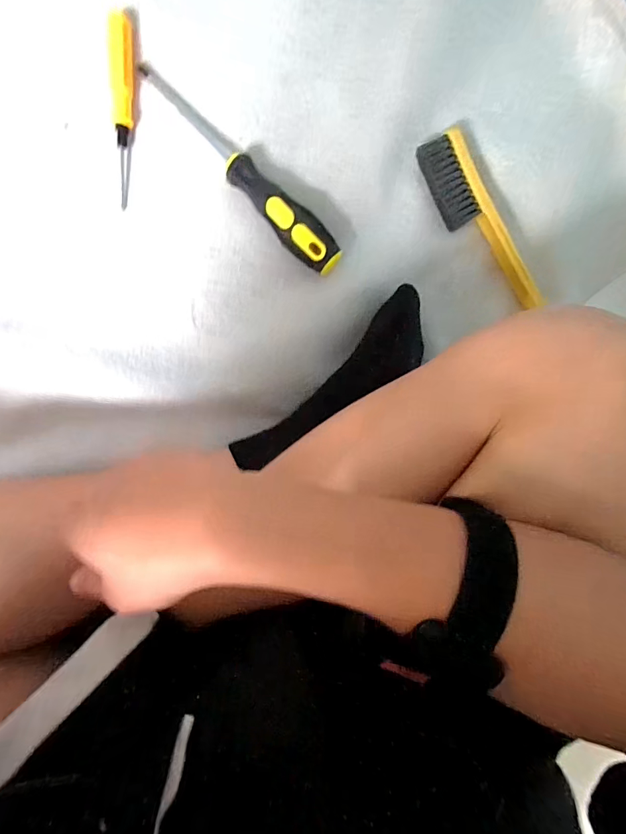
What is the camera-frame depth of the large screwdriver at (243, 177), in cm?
30.3
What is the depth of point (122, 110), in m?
0.296
